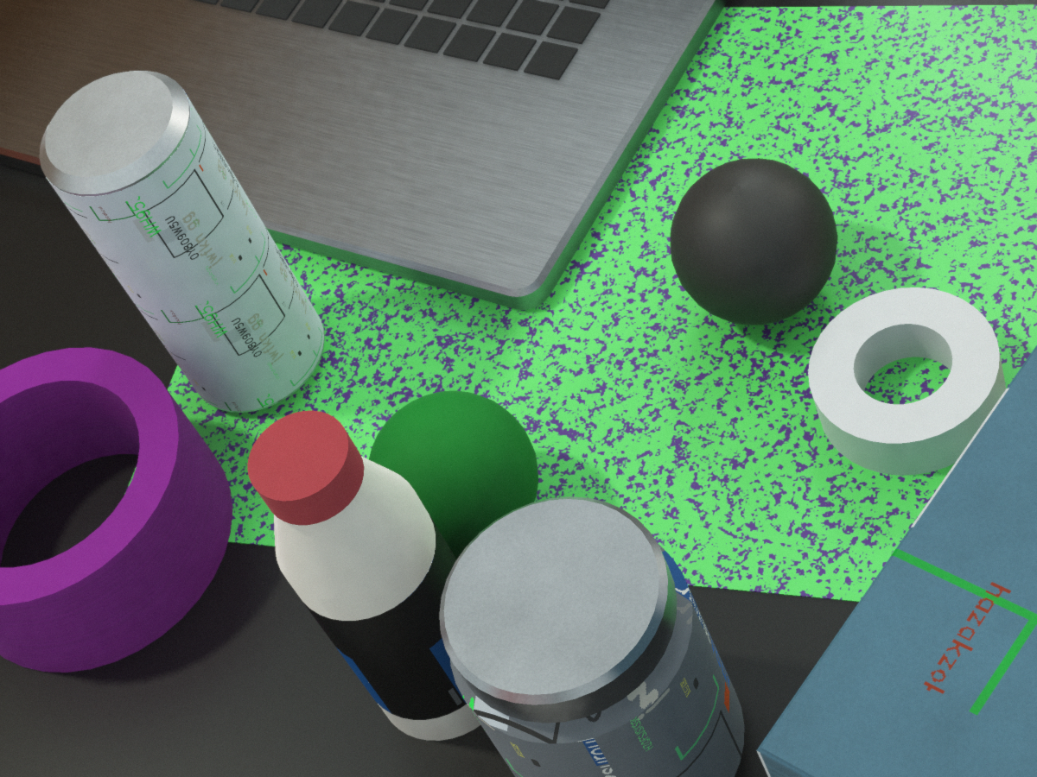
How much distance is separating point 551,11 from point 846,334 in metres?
0.211

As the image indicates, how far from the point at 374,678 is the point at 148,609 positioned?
111 mm

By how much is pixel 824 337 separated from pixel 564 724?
0.621 feet

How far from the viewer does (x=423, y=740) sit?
27.68 inches

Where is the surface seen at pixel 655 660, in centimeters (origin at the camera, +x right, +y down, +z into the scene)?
(3.7, 7.4, 59.4)

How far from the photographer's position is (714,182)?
2.391 ft

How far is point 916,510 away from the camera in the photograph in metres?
0.699

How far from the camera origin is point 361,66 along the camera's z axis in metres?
0.874

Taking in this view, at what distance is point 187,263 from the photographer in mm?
731

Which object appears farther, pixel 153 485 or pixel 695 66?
pixel 695 66

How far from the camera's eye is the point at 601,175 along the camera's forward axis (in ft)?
2.639

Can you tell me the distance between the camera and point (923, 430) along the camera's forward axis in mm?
693

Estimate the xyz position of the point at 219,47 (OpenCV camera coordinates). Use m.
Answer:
(-0.123, -0.141, 0.905)

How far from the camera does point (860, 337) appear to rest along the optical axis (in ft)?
2.365

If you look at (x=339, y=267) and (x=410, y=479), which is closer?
(x=410, y=479)

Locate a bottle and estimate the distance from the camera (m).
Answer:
[364,567], 0.624 m

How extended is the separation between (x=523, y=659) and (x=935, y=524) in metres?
0.168

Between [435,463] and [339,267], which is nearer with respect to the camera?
[435,463]
